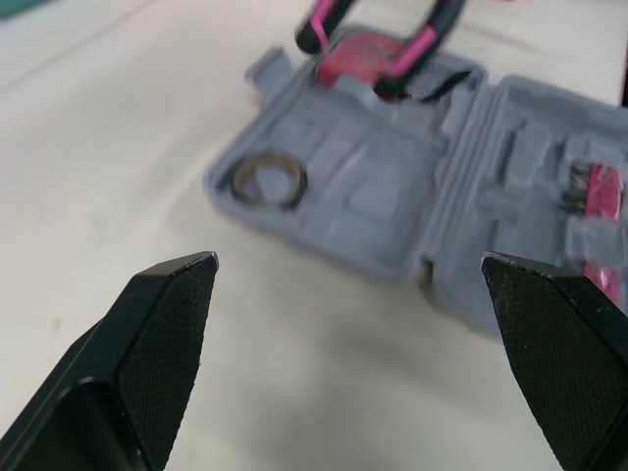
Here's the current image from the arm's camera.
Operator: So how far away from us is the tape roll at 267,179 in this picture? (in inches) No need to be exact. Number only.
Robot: 9
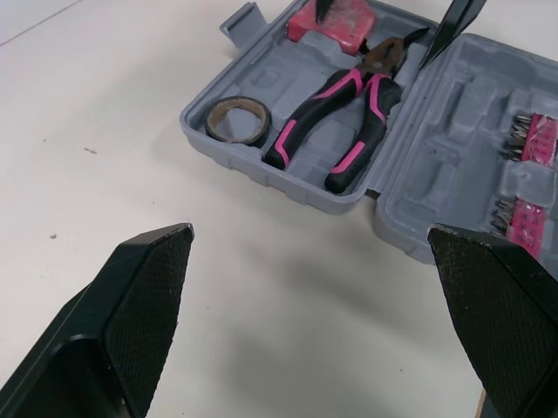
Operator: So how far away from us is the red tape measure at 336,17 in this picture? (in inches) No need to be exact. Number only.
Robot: 11
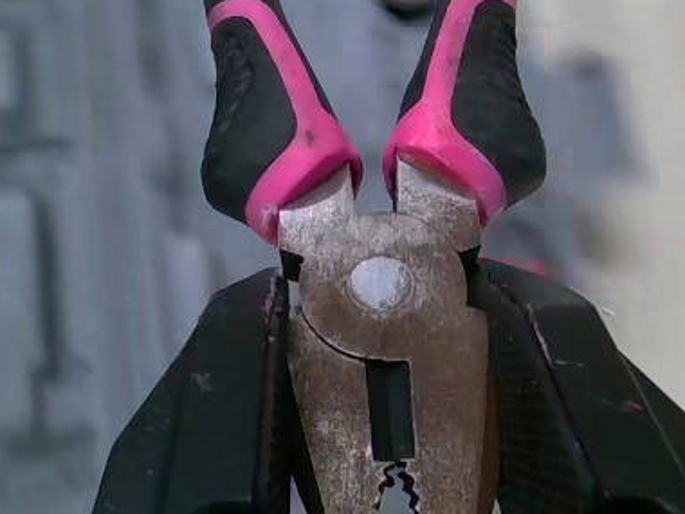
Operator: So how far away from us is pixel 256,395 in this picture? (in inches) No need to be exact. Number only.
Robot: 3
